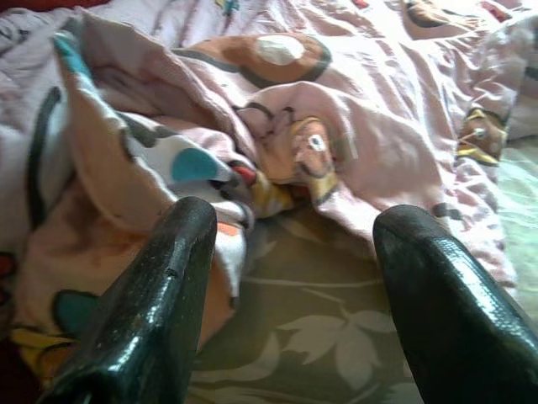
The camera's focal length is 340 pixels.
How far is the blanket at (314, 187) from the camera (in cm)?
28.0
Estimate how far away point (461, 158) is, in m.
0.317
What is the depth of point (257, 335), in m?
0.245
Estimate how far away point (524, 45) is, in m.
0.357
